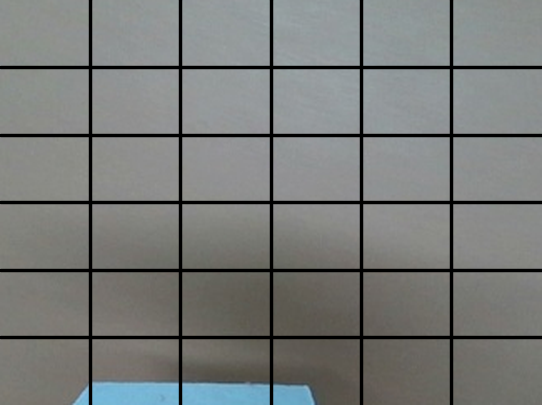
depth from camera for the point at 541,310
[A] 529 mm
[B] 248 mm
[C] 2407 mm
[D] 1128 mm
[B]
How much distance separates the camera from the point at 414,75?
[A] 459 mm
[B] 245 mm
[B]
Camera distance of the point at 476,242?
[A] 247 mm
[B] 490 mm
[A]
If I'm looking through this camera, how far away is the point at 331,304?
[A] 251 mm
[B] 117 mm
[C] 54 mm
[A]
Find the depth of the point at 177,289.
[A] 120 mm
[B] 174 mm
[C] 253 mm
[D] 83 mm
[C]
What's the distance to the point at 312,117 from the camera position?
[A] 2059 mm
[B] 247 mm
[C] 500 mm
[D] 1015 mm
[B]
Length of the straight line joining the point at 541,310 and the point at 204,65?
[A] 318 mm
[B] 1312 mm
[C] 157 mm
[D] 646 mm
[C]
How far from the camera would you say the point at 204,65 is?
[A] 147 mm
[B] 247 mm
[B]
